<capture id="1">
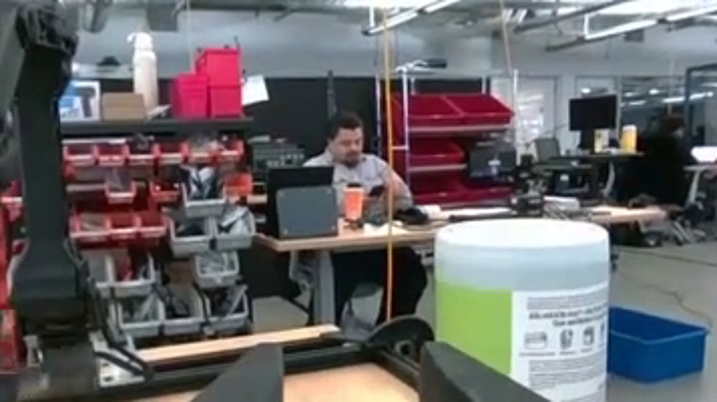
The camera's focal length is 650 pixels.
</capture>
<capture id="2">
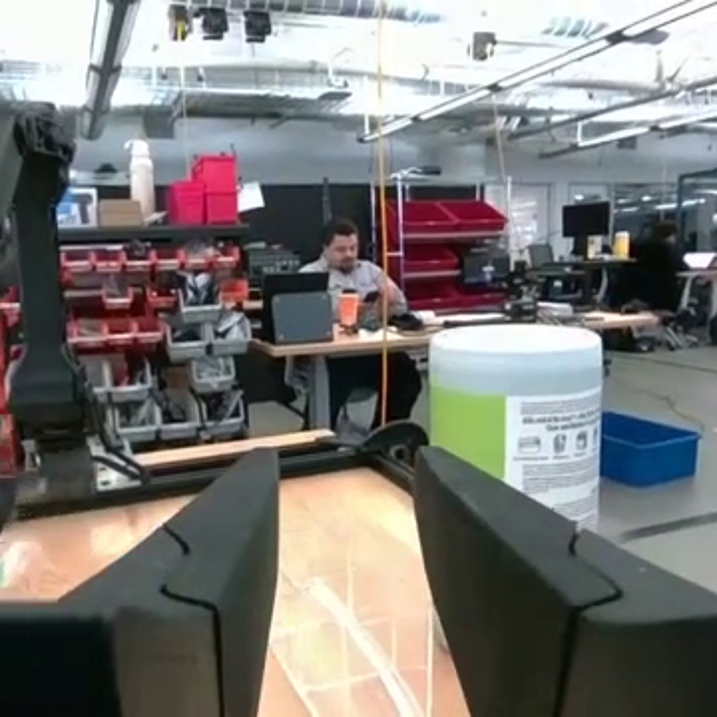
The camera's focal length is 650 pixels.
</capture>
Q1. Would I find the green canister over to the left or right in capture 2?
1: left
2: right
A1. 2

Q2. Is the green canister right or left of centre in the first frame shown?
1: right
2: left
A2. 1

